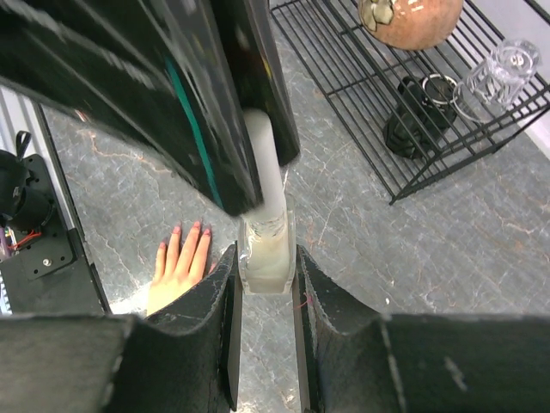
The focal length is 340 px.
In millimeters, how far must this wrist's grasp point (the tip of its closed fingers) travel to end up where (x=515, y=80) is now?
354

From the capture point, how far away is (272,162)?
92 millimetres

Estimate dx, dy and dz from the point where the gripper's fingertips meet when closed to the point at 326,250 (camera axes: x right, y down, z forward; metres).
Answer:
(0.079, 0.043, 0.344)

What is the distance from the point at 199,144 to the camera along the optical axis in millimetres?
78

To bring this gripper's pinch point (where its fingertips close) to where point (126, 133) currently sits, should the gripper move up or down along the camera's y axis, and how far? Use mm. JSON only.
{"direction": "up", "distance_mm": 40}

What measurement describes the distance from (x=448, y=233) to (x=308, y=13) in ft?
1.551

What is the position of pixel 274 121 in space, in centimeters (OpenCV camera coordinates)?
(0.0, -2.3, 9.0)

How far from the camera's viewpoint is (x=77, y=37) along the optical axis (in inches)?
2.66

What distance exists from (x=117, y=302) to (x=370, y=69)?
0.559 m

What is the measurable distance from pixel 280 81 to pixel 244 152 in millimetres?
22

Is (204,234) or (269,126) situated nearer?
(269,126)

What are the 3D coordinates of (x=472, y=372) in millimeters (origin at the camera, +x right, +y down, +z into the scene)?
(19, 16, 32)

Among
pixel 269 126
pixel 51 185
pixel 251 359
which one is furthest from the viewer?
pixel 51 185

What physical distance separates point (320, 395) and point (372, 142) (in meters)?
0.506

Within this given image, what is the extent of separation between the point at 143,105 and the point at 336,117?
52.2 centimetres

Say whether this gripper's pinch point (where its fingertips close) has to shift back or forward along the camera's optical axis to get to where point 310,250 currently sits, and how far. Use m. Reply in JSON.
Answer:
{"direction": "forward", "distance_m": 0.344}

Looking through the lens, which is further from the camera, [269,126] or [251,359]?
[251,359]

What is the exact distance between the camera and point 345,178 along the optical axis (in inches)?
20.81

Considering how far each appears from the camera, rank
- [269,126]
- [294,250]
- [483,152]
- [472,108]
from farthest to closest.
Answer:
[483,152] > [472,108] > [294,250] > [269,126]

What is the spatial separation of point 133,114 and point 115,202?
49.3cm

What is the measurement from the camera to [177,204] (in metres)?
0.521

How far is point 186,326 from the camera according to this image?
0.071 m

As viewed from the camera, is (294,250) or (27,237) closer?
(294,250)

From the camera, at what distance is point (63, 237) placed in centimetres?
49.6

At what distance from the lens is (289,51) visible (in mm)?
611

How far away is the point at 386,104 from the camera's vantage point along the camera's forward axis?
56.8 cm

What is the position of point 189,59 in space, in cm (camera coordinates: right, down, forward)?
(-1.5, -2.7, 6.2)
